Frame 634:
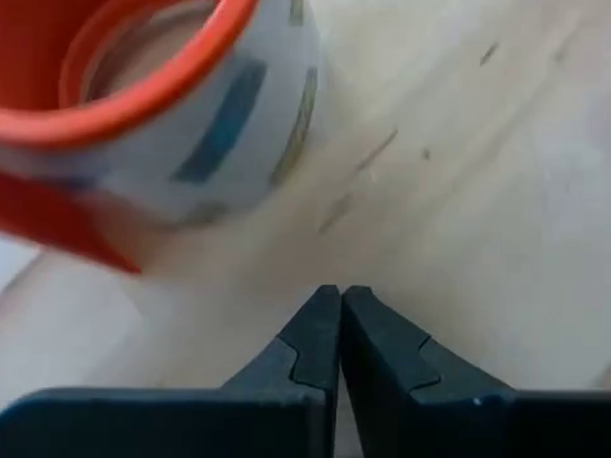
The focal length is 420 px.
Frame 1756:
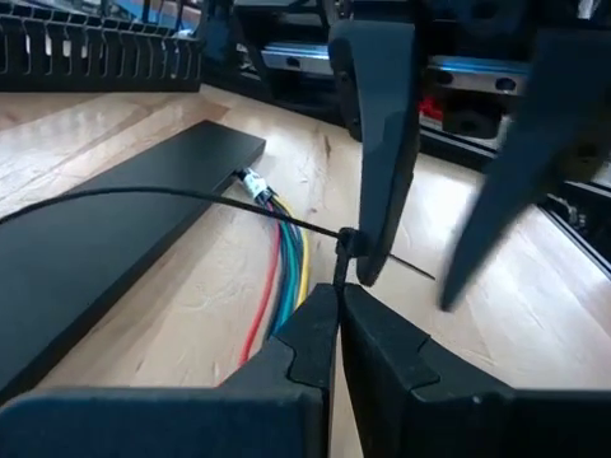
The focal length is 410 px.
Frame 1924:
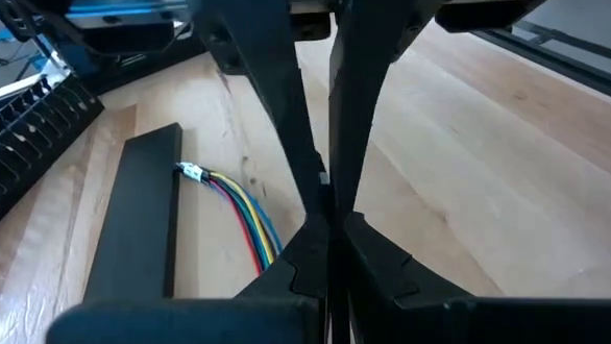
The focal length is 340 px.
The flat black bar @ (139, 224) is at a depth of 9 inches.
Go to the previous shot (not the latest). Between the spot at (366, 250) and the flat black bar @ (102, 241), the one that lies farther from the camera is the flat black bar @ (102, 241).
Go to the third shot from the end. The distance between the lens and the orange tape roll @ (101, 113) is 3 inches.
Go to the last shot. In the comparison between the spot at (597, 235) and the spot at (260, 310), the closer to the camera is the spot at (260, 310).
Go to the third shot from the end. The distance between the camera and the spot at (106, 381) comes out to 5 inches.
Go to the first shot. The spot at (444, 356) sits 3 inches from the camera.
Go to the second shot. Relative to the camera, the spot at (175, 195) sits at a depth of 8 inches.
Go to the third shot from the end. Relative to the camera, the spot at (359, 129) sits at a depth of 5 inches.
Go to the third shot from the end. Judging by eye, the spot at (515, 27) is 5 inches from the camera.
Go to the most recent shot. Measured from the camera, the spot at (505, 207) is 7 inches away.
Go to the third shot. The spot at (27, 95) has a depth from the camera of 13 inches.
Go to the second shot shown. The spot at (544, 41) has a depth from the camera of 4 inches.
